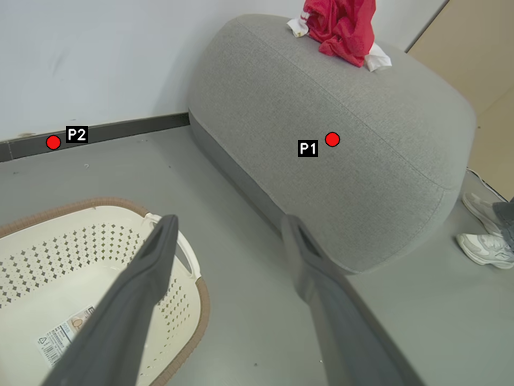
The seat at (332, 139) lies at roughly 16.5 inches from the camera.
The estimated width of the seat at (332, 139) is 13.9 inches.
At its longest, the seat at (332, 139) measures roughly 21.0 inches.
